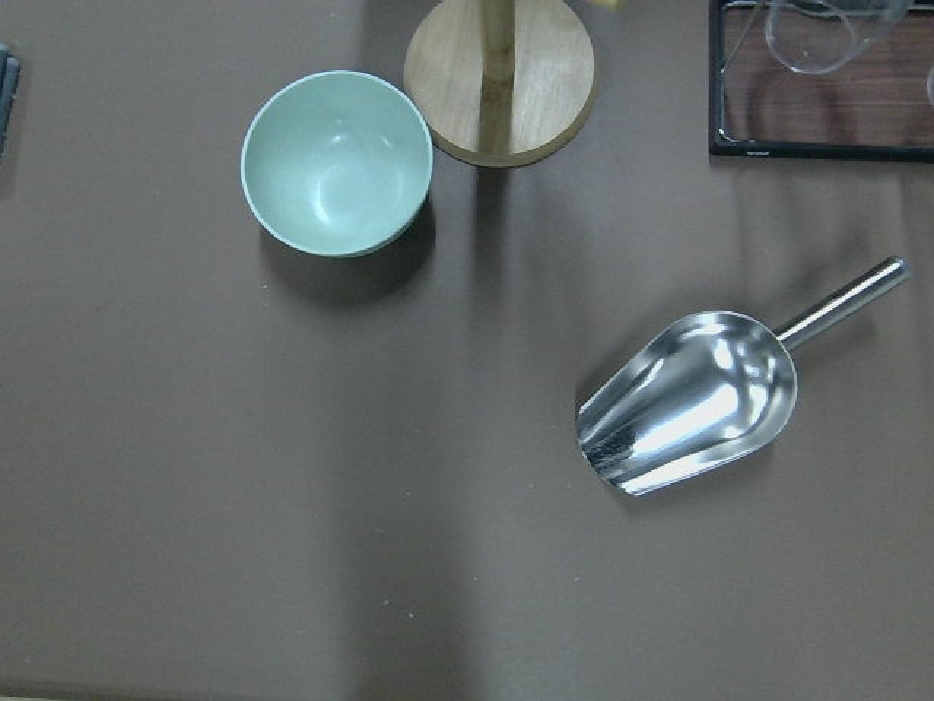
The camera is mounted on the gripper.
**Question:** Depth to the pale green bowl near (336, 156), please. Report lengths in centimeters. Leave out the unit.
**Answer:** 51.5

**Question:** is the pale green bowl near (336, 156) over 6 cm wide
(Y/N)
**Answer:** Y

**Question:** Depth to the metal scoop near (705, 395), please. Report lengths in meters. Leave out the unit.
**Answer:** 0.458

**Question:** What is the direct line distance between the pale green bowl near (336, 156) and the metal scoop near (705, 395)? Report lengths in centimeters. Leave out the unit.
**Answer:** 32.1

